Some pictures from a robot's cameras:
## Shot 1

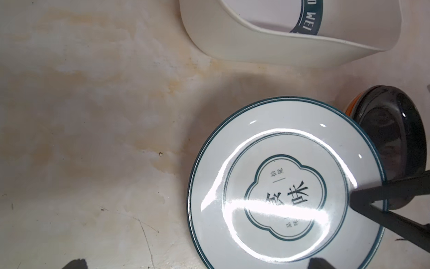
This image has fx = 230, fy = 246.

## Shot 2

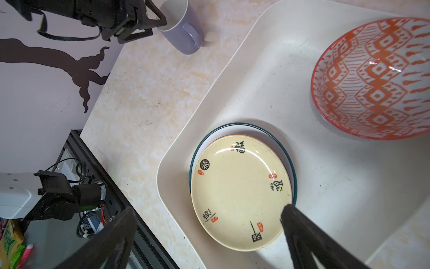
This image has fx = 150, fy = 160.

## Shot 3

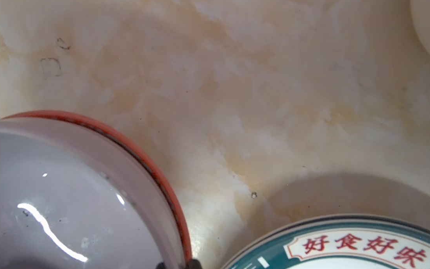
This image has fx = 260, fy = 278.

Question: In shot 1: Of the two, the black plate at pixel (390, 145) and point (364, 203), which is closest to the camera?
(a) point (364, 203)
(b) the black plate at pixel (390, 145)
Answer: a

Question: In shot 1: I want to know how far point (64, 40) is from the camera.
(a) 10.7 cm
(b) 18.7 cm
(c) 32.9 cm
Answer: b

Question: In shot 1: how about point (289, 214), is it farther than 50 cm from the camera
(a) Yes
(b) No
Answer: b

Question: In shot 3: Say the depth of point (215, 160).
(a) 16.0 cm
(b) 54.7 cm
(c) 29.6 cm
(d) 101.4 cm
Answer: a

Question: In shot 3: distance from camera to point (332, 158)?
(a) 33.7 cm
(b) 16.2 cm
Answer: b

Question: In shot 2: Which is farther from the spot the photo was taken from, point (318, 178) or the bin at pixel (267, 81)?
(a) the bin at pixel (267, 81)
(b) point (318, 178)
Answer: a

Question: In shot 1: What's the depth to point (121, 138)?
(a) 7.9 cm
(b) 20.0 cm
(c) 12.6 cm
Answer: b

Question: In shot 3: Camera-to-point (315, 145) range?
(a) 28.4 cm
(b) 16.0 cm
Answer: b

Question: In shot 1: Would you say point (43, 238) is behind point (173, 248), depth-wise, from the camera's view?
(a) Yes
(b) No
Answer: b

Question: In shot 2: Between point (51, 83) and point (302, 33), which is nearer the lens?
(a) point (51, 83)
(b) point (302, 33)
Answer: b

